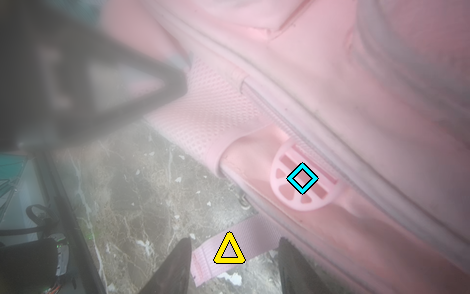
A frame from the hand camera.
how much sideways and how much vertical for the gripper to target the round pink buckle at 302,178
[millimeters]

36 mm right and 39 mm up

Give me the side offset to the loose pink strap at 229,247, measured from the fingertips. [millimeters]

2 mm left

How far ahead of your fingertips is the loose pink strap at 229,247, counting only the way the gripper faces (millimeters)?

29 mm

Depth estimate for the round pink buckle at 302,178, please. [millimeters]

82 mm

